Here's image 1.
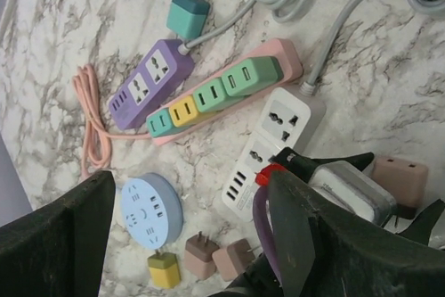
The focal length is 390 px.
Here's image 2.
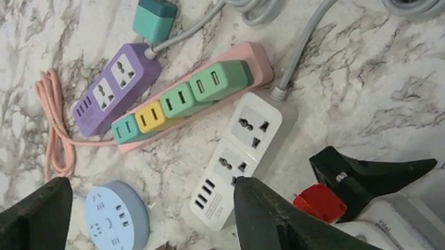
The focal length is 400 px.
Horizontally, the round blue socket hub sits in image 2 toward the left.
